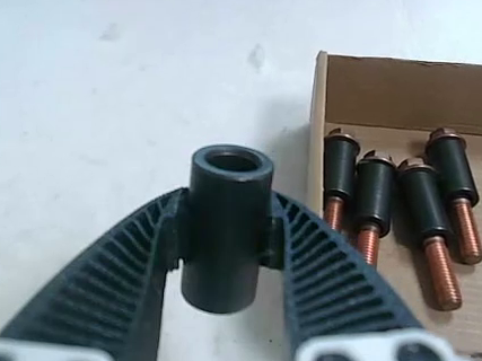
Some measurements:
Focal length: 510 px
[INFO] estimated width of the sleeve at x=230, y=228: 2.1 centimeters
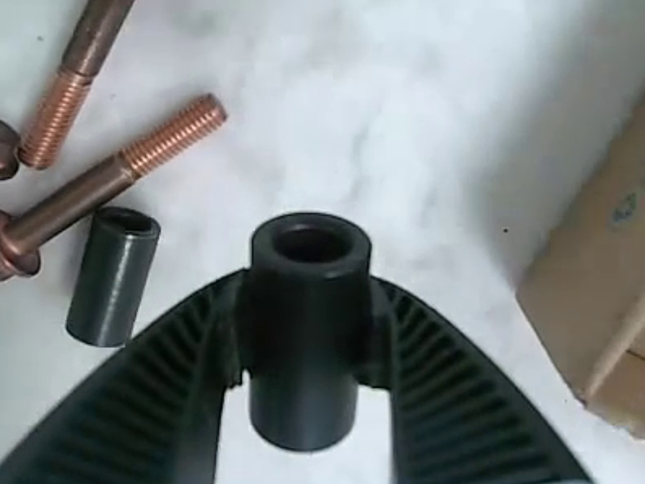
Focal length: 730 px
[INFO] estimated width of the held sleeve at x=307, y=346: 2.0 centimeters
